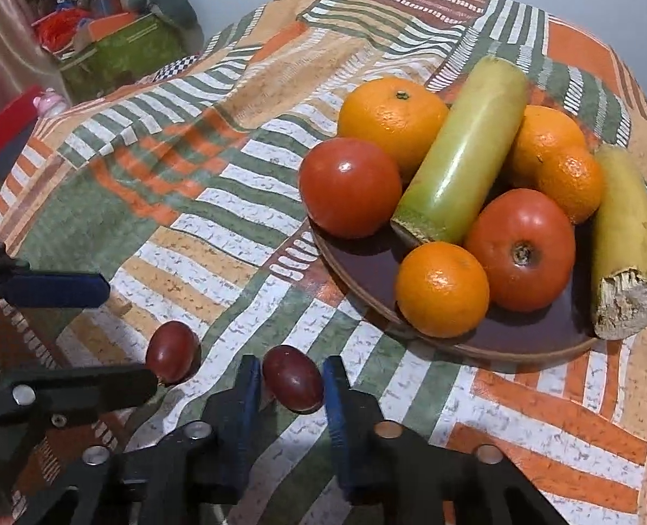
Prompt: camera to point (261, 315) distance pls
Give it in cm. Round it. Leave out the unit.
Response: 14

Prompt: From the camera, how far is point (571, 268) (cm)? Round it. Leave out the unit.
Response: 10

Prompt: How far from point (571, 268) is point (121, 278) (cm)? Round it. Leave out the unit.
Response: 22

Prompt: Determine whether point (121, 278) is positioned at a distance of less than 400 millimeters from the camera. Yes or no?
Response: Yes

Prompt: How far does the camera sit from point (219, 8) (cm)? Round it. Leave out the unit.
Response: 110

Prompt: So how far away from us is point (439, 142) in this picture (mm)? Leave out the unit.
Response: 136

